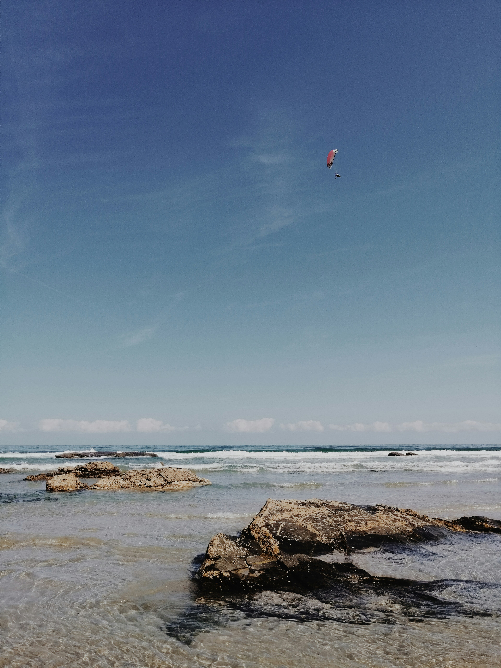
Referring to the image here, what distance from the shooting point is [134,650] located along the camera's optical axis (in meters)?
4.07

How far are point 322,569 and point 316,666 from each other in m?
2.58

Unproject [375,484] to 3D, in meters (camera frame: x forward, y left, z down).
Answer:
(19.53, -6.19, 7.48)

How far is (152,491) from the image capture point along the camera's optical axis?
17859mm

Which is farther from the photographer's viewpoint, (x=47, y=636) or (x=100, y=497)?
(x=100, y=497)

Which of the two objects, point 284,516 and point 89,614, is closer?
point 89,614

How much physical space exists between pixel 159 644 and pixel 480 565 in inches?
225

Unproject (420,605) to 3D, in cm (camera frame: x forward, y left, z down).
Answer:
(521, -224, 359)

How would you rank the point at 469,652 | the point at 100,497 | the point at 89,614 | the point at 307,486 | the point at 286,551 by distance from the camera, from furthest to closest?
1. the point at 307,486
2. the point at 100,497
3. the point at 286,551
4. the point at 89,614
5. the point at 469,652

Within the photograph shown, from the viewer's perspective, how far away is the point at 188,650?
4.05 m

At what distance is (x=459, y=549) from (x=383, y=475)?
18.7m

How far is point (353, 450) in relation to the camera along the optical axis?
74938 mm

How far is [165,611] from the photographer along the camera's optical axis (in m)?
5.08

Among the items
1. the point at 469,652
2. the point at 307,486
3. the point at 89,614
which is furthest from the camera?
the point at 307,486

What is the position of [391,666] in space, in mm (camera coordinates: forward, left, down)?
(3740, -1337, 3160)

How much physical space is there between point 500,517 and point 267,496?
8115 mm

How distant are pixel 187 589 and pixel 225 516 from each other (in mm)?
6043

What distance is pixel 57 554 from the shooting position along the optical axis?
7676 millimetres

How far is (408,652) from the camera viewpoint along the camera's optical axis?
3990 millimetres

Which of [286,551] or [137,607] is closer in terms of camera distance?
[137,607]

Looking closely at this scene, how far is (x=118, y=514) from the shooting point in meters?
12.2

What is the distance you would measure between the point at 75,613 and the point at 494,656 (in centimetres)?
478

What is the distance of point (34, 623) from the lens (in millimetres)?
4688
